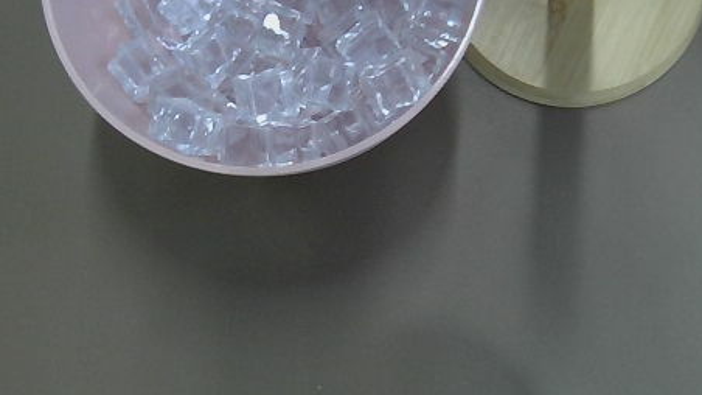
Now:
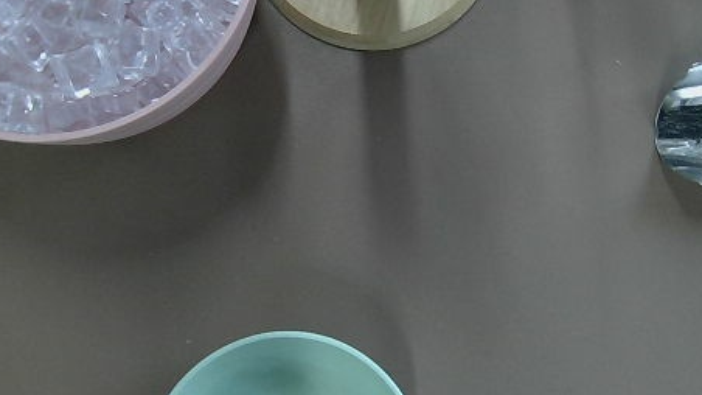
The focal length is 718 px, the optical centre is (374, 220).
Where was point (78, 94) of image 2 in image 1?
[257, 120]
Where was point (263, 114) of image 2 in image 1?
[428, 158]
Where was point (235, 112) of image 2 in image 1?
[398, 152]
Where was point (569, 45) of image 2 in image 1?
out of view
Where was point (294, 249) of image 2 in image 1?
[442, 307]
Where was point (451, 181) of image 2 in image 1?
[620, 258]
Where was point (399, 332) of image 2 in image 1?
out of view
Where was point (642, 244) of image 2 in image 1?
out of view
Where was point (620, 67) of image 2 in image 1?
out of view
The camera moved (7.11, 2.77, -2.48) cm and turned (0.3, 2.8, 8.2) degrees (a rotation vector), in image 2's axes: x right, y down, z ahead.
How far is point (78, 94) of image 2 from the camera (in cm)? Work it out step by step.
Match in image 1: (257, 120)
Lens distortion: small
Without the rotation = (257, 120) rotated by (-0.3, -2.8, -8.2) degrees = (208, 143)
Disparity in x = 208 - 78 = 130 px
Pixels from centre = 208 - 374 = -166 px
Depth = (focal length * move right - pixels from centre * move ahead) / disparity = (718 * 7.11 - (-166) * (-2.48)) / 130 = (5104.98 - 411.68) / 130 = 4693.3 / 130 = 36.1 cm
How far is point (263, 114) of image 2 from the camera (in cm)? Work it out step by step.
Match in image 1: (428, 158)
Lens distortion: small
Without the rotation = (428, 158) rotated by (-0.3, -2.8, -8.2) degrees = (384, 157)
Disparity in x = 384 - 263 = 121 px
Pixels from centre = 384 - 374 = 10 px
Depth = (focal length * move right - pixels from centre * move ahead) / disparity = (718 * 7.11 - 10 * (-2.48)) / 121 = (5104.98 - (-24.8)) / 121 = 5129.78 / 121 = 42.4 cm
